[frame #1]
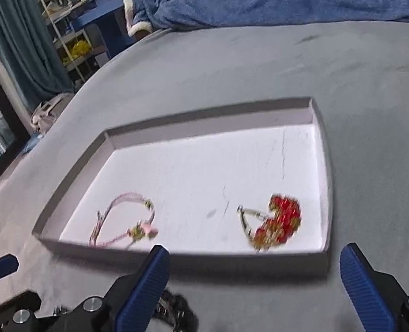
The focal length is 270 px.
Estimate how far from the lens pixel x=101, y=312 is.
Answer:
71 millimetres
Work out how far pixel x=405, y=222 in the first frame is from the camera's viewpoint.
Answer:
163 millimetres
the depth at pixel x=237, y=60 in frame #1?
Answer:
543 millimetres
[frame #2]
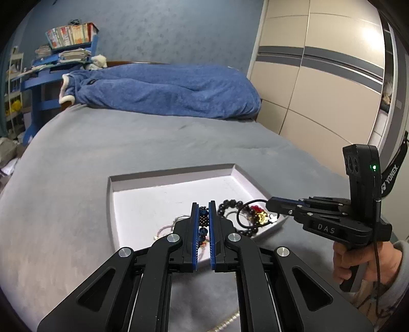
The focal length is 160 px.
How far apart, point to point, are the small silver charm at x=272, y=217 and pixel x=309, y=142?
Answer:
1296 millimetres
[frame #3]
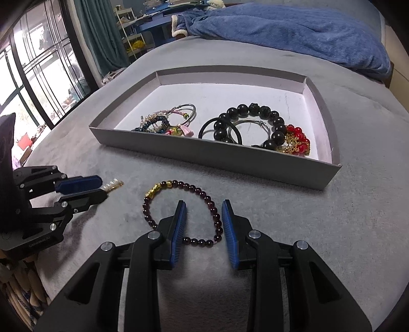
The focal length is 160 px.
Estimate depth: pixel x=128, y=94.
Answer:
233 millimetres
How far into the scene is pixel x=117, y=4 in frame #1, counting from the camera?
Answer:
1334 millimetres
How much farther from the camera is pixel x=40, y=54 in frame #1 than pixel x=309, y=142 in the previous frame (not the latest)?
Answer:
516 millimetres
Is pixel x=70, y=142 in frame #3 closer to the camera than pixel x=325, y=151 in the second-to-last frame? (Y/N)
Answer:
Y
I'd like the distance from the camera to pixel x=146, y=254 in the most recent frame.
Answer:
62 millimetres
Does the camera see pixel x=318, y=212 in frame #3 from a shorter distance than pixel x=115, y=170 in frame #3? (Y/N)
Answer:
Y
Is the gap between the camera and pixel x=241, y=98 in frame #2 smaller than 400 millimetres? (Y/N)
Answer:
N
